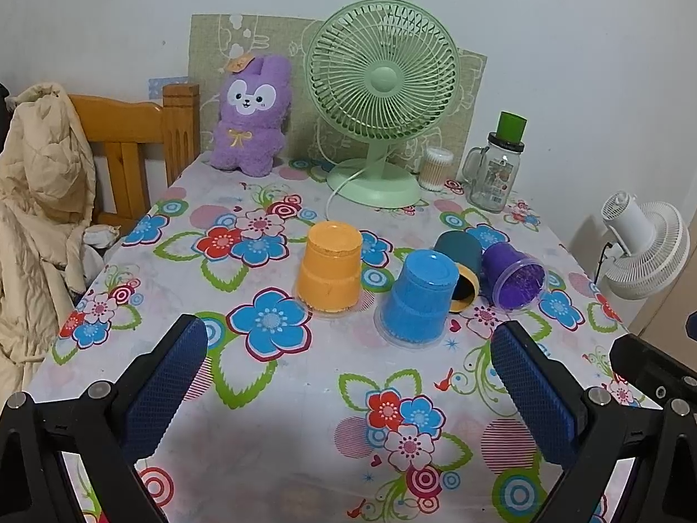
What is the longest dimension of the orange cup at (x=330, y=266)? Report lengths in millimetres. I'd put the orange cup at (x=330, y=266) at 92 millimetres.
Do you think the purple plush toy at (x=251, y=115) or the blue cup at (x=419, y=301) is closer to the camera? The blue cup sits closer.
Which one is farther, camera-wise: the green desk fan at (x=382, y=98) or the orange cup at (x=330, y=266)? The green desk fan, by depth.
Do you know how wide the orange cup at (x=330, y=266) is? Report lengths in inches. 2.4 inches
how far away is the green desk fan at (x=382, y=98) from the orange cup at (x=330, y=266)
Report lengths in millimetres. About 249 millimetres, straight-line.
